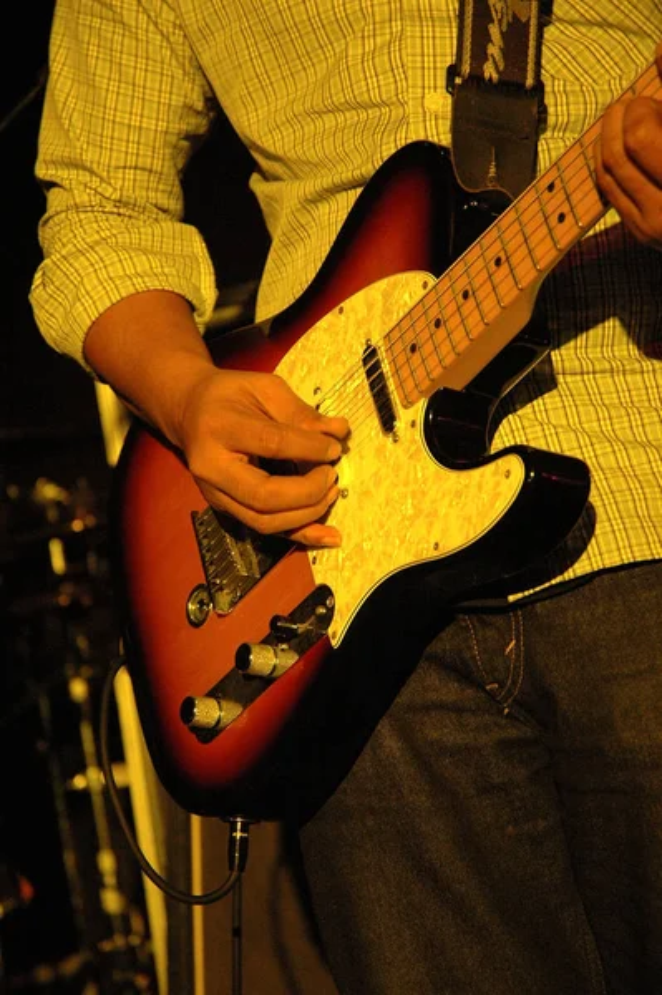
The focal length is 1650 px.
**How far does the pearloid pickguard seen at x=387, y=468 sit from the guitar bridge seen at x=233, y=558?
(1) 0.3 meters
(2) 0.2 meters
(3) 0.1 meters**
2

**Work out how far pixel x=589, y=743 is from pixel x=453, y=156.
(1) 1.1 meters
(2) 0.7 meters
(3) 0.4 meters**
3

**Distance of pixel x=404, y=621 relative to pixel x=103, y=52?
(1) 0.7 meters
(2) 2.5 meters
(3) 1.3 meters
(4) 0.3 meters**
1

**Find the depth of the guitar bridge.
(1) 5.3 meters
(2) 2.2 meters
(3) 1.4 meters
(4) 3.4 meters**
3

**Pixel x=404, y=621 — depth?
(1) 1.2 meters
(2) 9.2 meters
(3) 2.4 meters
(4) 4.7 meters**
1

